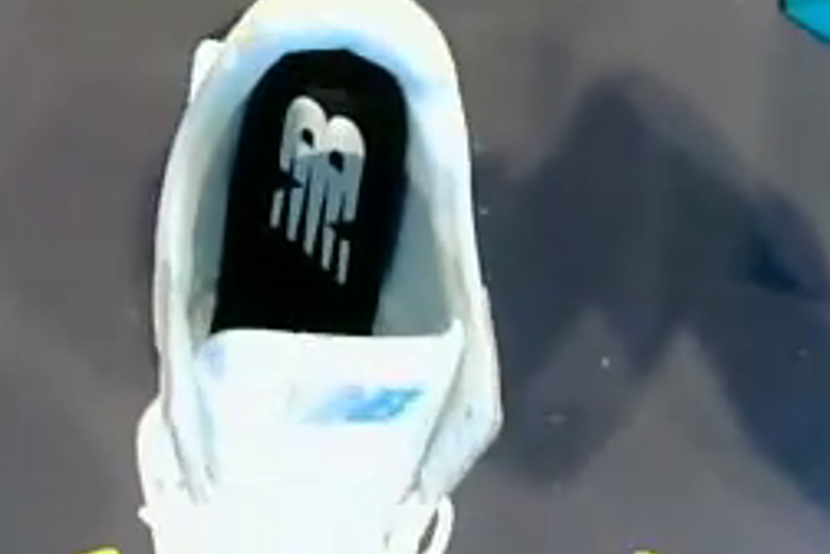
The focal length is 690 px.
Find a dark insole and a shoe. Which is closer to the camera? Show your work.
Dark insole: at (321, 126), depth ≈ 22.5 cm
Shoe: at (314, 427), depth ≈ 16.8 cm
Depths: 16.8 < 22.5
Closer to the camera: shoe
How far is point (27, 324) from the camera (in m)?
0.26
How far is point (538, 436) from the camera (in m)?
0.30
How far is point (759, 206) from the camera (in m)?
0.31
